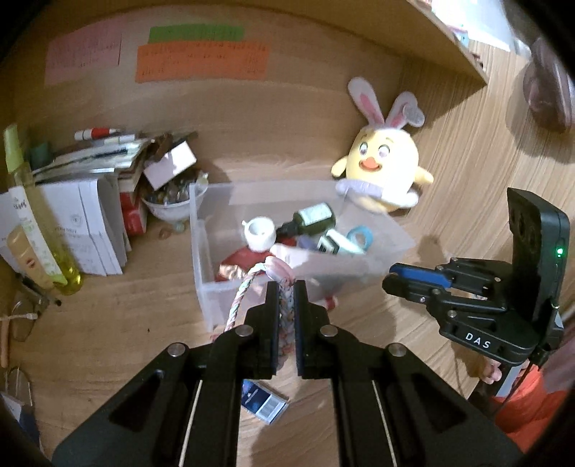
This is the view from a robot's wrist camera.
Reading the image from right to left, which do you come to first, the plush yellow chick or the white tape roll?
the plush yellow chick

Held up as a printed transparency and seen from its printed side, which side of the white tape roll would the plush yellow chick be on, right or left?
right

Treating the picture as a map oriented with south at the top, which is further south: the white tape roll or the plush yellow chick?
the plush yellow chick

